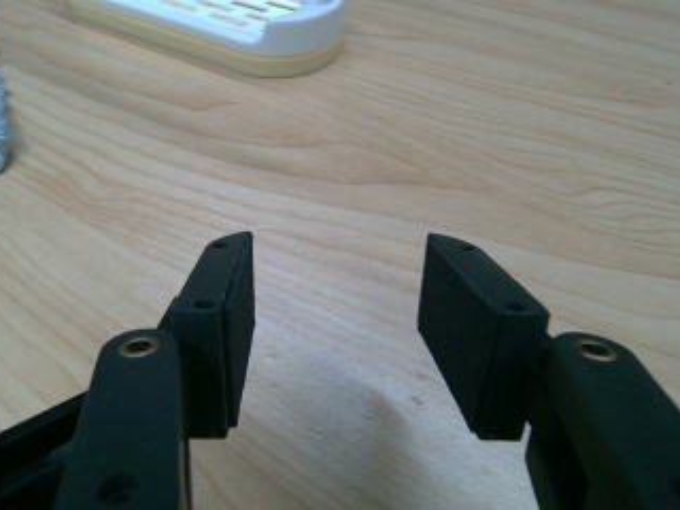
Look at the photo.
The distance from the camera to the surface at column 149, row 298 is 13.9 cm.
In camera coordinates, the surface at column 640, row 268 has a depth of 16.0 cm.
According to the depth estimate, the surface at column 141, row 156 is 17.9 cm from the camera.
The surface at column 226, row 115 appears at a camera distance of 19.7 cm.
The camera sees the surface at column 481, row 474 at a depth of 11.7 cm.
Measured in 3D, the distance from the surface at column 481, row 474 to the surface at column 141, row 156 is 16.0 cm.
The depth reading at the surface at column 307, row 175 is 17.7 cm.
